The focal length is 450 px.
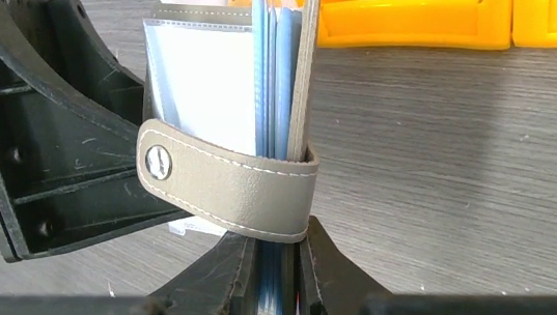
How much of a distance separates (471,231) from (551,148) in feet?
0.202

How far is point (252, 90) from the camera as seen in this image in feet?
0.404

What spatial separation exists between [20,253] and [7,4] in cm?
10.1

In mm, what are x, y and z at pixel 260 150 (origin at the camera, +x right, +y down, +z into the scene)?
(-5, -2, 118)

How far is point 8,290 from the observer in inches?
21.43

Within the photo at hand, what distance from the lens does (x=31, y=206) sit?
6.54 inches

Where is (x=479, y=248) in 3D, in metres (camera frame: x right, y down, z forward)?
(0.114, 0.051, 0.249)

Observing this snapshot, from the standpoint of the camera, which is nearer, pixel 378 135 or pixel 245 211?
pixel 245 211

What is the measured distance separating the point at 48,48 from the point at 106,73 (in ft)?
0.088

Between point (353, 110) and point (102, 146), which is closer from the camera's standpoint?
point (102, 146)

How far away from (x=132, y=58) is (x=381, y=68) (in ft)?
0.878

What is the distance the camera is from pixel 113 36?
477 mm

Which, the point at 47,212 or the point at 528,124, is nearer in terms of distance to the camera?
the point at 47,212

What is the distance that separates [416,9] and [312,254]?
7.28 inches

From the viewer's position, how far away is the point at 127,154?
170 mm

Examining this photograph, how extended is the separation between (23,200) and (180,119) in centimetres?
7.0

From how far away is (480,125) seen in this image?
0.257 metres

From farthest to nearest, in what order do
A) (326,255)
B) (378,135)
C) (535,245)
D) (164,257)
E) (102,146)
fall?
(164,257)
(378,135)
(535,245)
(102,146)
(326,255)

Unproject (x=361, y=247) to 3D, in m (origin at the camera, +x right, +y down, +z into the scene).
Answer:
(0.054, 0.059, 0.290)

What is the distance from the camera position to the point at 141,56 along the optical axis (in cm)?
44.4

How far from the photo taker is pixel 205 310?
0.227ft

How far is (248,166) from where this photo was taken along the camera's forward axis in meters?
0.108

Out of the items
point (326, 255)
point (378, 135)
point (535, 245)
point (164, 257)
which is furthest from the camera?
point (164, 257)
